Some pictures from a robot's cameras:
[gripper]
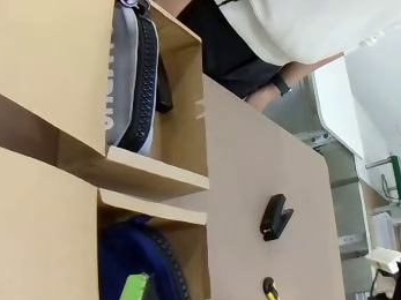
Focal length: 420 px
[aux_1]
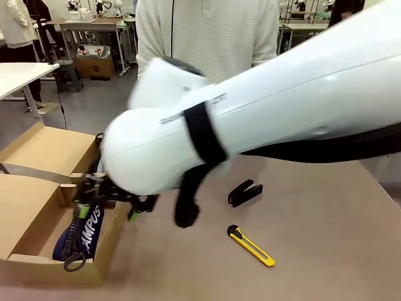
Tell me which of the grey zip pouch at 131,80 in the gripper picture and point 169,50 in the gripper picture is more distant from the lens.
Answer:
point 169,50 in the gripper picture
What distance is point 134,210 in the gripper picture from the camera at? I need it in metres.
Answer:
0.433 metres
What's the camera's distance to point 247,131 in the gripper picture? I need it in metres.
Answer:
0.876 metres
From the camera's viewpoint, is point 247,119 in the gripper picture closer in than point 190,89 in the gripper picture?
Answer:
no
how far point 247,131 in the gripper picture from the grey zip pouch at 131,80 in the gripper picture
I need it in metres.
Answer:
0.452 metres
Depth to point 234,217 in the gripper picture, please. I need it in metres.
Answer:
0.745 metres
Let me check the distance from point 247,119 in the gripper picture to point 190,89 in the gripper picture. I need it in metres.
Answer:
0.289 metres
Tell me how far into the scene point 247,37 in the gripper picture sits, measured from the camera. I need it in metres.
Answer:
0.892 metres
